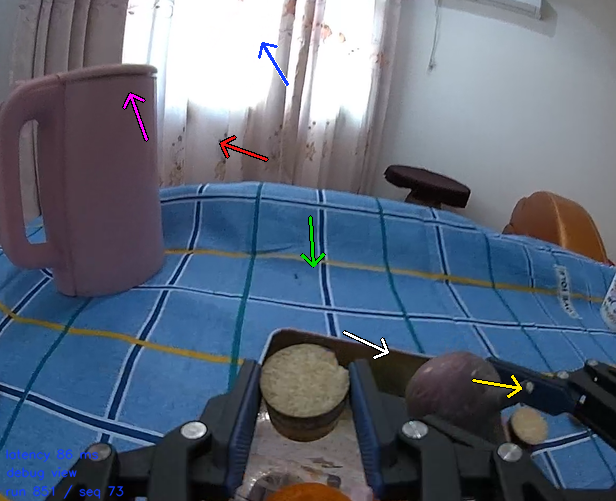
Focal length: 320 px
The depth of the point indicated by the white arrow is 18.9 cm.
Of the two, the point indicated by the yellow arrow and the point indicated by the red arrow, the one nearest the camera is the point indicated by the yellow arrow.
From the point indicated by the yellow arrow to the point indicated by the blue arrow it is 135.1 cm.
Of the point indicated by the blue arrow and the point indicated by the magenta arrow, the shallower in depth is the point indicated by the magenta arrow.
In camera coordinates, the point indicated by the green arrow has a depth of 35.5 cm.
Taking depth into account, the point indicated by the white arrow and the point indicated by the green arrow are 17.7 cm apart.
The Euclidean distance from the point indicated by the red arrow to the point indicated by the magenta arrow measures 96.4 cm.
